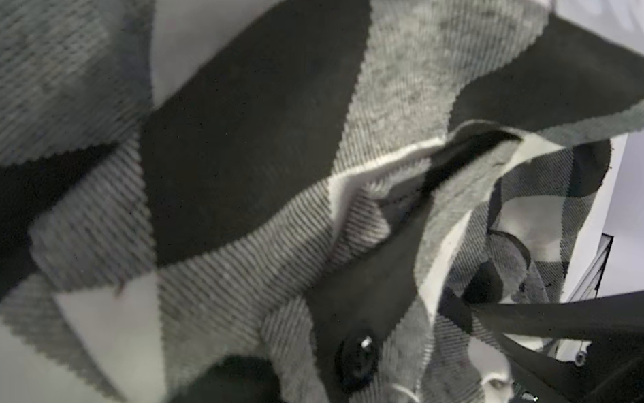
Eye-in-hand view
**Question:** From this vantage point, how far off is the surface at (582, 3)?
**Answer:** About 9.3 cm.

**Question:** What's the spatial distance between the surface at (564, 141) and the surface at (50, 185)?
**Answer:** Estimated: 11.4 cm.

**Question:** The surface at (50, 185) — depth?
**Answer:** Maybe 6.4 cm.

